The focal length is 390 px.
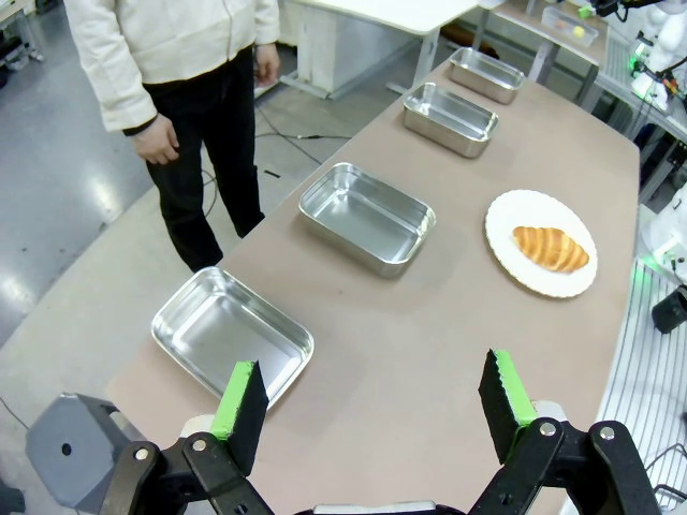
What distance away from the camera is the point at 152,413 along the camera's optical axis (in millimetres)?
427

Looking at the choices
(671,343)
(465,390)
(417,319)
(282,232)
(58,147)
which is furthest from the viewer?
(58,147)

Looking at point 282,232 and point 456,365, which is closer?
point 456,365

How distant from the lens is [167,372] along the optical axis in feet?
1.50

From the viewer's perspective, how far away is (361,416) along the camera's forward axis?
0.46 metres

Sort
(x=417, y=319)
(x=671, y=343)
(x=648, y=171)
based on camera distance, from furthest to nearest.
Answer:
1. (x=648, y=171)
2. (x=671, y=343)
3. (x=417, y=319)

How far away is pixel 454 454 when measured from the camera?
17.09 inches

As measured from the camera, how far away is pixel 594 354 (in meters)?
0.52

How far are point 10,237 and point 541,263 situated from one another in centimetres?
236.1

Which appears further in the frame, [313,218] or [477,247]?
[477,247]

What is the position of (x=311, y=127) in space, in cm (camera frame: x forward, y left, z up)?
(207.5, 17.6, 75.8)

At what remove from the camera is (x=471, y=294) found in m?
0.56

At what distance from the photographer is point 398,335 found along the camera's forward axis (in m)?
0.52

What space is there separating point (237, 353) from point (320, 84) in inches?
82.83

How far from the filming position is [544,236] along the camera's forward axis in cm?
58.3

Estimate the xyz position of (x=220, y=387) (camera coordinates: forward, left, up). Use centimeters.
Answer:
(44.2, 14.9, -15.2)

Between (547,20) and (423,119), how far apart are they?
127.2cm

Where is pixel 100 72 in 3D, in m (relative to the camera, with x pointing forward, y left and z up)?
(0.545, 0.438, 0.344)

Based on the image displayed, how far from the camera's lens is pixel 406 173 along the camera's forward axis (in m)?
0.68

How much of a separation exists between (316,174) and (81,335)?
134.9cm

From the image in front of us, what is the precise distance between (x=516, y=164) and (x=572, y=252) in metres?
0.25

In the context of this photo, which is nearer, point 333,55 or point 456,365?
point 456,365

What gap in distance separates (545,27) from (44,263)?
2.56 meters
